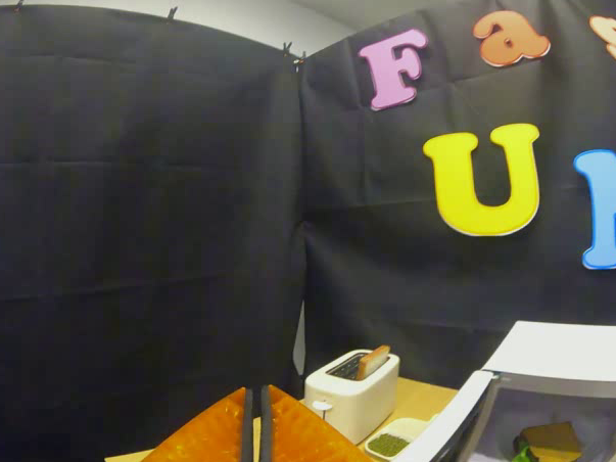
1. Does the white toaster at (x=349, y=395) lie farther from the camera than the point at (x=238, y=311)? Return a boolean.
False
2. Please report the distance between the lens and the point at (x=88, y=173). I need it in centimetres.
70.1
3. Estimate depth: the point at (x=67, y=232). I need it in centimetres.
65.6
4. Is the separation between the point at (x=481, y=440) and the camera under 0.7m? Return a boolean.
True
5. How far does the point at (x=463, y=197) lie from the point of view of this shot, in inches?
32.1
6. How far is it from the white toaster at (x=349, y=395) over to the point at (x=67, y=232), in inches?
29.0
